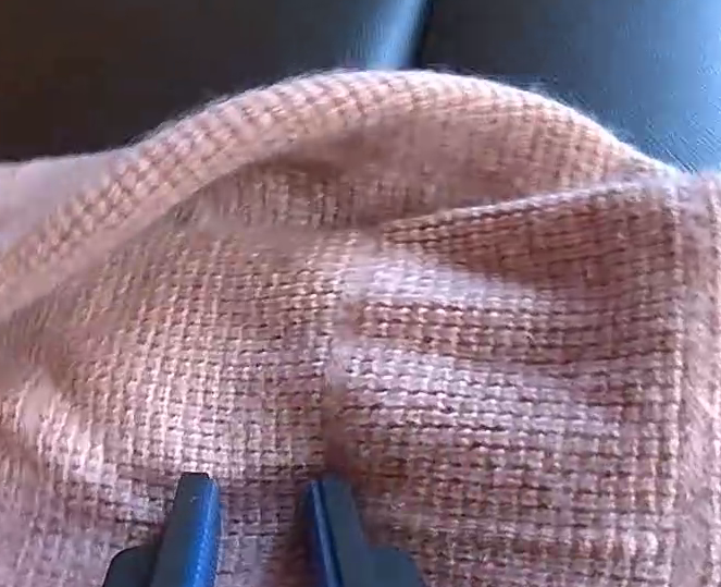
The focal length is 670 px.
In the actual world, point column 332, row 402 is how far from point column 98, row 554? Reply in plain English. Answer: Measured in 3D, the distance from point column 332, row 402 to point column 98, row 554 is 2.0 inches.
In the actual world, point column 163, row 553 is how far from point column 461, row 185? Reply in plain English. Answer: Measured in 3D, the distance from point column 163, row 553 to point column 461, row 185 is 3.3 inches.
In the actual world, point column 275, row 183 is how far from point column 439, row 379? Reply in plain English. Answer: Measured in 3D, the distance from point column 275, row 183 to point column 439, row 379 is 2.0 inches.
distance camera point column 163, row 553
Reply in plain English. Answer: In camera coordinates, point column 163, row 553 has a depth of 3.4 inches.
